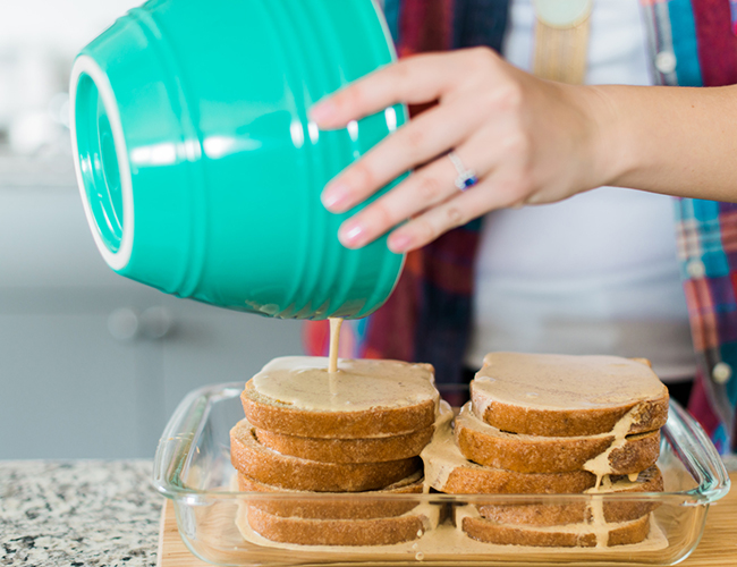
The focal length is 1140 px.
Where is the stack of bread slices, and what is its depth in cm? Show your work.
Position in the image: (555, 448)
Opposite edges: (425, 471), (663, 423)
Span in pixels = √((663 − 425)² + (471 − 423)²) = 243 px
True span ≈ 14.0 cm
Distance from the camera = focal length × true span / span in pixels = 1140 × 14.0 / 243 = 65.7 cm
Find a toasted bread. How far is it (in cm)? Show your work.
Position in the image: (550, 449)
Opposite edges: (457, 442), (657, 456)
Span in pixels = √((657 − 457)² + (456 − 442)²) = 200 px
True span ≈ 11.4 cm
Distance from the camera = focal length × true span / span in pixels = 1140 × 11.4 / 200 = 65.0 cm
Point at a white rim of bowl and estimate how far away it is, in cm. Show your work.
Position in the image: (121, 158)
Opposite edges: (87, 56), (119, 269)
Span in pixels = √((119 − 87)² + (269 − 56)²) = 215 px
True span ≈ 10.6 cm
Distance from the camera = focal length × true span / span in pixels = 1140 × 10.6 / 215 = 56.2 cm
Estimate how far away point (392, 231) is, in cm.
57.7
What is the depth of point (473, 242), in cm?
92.2
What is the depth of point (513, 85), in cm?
57.0
